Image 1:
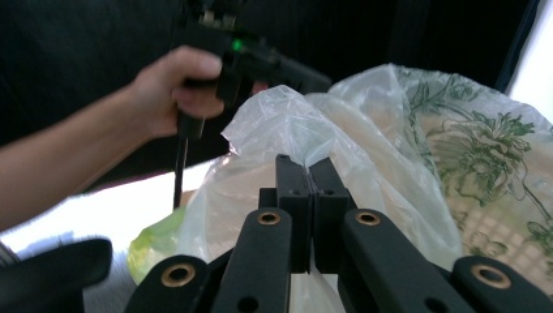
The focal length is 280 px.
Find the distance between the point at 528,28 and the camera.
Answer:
Approx. 52.4 inches.
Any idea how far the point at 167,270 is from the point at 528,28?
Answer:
Approx. 73.6 inches.
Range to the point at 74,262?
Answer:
Approx. 16.1 inches.
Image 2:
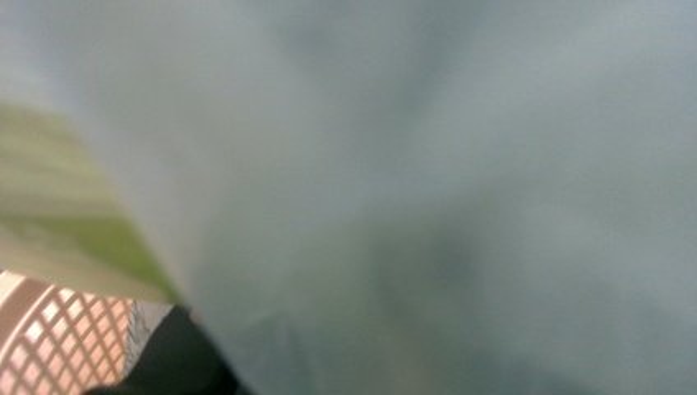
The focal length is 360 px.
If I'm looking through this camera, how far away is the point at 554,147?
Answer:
Approx. 3.3 inches.
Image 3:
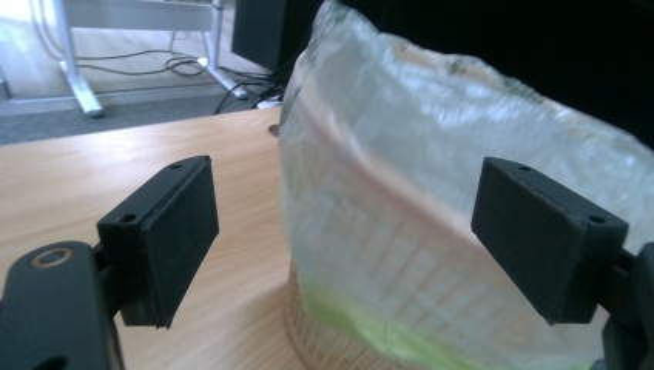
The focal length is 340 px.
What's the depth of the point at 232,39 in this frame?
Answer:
Approx. 86.4 inches.
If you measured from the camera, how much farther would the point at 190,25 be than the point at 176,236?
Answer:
Approx. 71.6 inches.
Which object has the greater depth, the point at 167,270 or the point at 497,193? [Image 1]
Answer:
The point at 497,193.
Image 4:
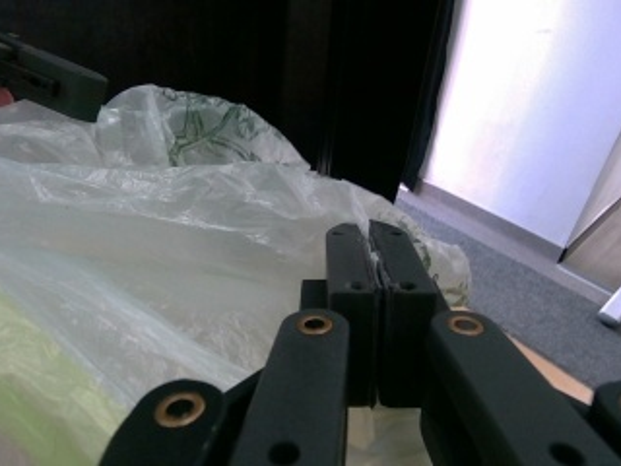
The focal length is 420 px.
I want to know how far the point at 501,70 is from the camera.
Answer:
Approx. 62.2 inches.
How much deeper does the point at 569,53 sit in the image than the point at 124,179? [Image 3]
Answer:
Approx. 23.1 inches.
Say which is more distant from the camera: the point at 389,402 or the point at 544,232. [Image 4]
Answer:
The point at 544,232.
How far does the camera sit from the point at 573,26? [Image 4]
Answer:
Approx. 53.6 inches.
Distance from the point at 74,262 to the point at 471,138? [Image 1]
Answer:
Approx. 20.0 inches.
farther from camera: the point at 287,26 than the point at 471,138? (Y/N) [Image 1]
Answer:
Y.
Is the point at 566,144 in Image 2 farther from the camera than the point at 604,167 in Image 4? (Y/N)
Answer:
N.
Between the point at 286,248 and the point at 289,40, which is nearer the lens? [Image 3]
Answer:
The point at 286,248.
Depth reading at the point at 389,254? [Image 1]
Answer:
Approx. 2.3 inches.
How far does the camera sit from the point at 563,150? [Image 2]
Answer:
Approx. 3.3 inches.
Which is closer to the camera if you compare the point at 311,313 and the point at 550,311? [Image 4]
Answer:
The point at 311,313.
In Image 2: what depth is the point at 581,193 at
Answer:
Approx. 3.3 inches.
